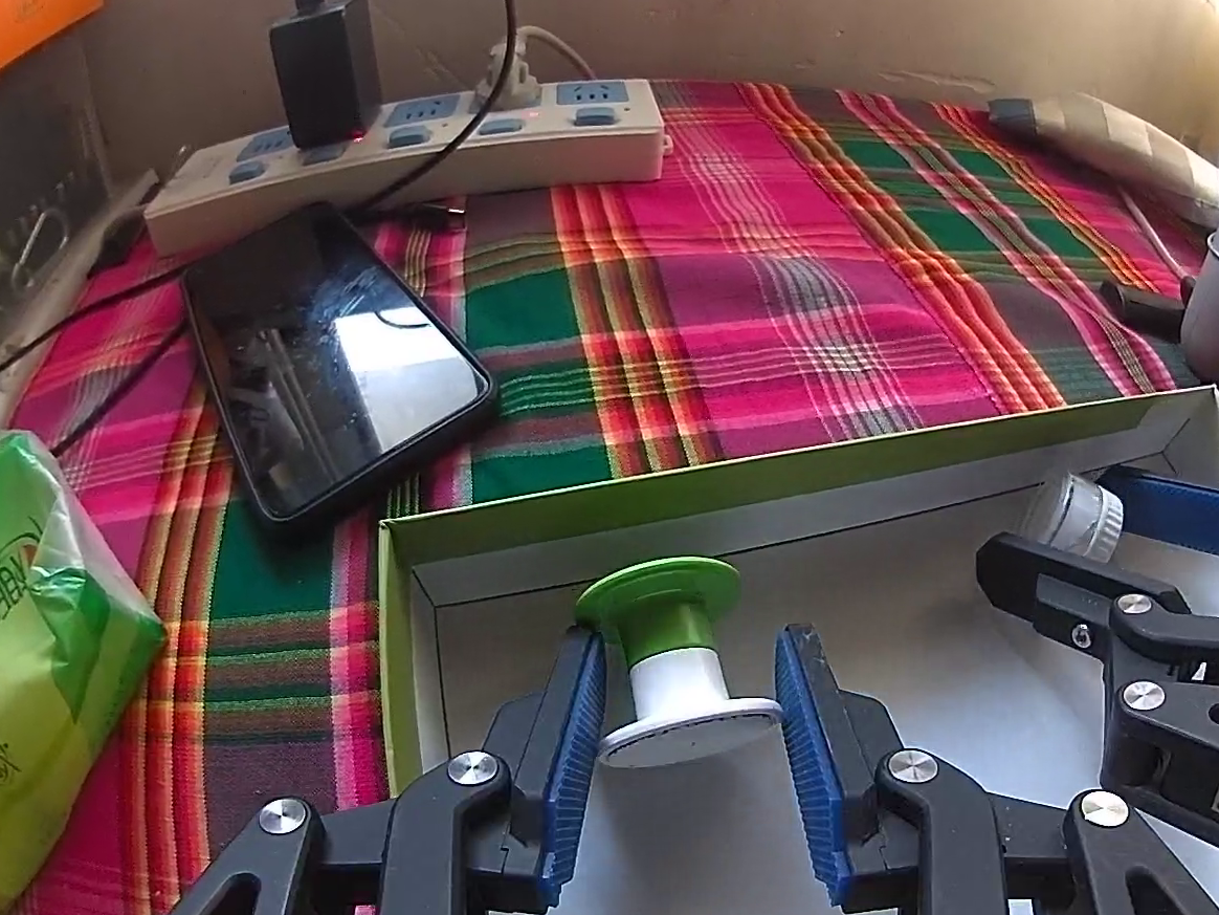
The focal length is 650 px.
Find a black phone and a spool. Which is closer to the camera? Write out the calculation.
Black phone: at (336, 379), depth ~ 16.6 cm
Spool: at (663, 607), depth ~ 11.6 cm
Compare the depths: 11.6 < 16.6
Closer: spool
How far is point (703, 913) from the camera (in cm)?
10.4
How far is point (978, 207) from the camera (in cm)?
28.6
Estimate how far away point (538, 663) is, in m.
0.132
